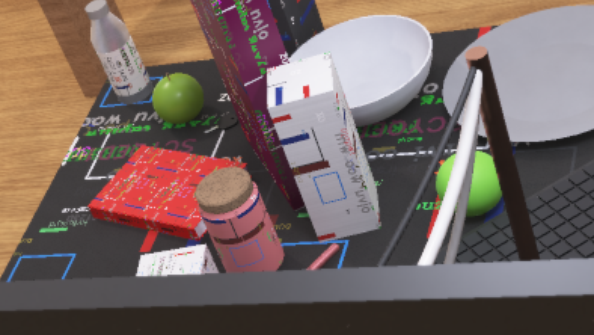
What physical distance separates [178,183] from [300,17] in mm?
273

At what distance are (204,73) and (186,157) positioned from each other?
213mm

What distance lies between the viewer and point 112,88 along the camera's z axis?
193.3cm

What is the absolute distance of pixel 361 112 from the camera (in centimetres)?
161.6

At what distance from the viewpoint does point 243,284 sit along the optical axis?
601 mm

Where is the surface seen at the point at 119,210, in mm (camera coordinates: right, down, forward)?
(-218, 52, 1668)

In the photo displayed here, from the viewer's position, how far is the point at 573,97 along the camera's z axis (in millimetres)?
1600

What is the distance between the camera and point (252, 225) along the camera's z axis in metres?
1.473

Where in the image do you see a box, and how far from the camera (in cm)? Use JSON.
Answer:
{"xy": [323, 147], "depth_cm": 145.7}

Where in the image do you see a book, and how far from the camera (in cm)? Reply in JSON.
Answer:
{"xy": [159, 192], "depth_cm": 167.2}

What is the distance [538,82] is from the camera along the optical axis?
1641 millimetres

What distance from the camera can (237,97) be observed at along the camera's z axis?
1610 millimetres

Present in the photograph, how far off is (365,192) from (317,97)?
0.451ft

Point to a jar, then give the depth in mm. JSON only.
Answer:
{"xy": [238, 222], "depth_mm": 1462}

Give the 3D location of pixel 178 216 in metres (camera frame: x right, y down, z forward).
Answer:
(-0.141, 0.058, 1.623)

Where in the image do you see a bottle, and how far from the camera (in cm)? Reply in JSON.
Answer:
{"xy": [118, 55], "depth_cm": 183.6}

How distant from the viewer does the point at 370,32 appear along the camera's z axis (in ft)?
5.764
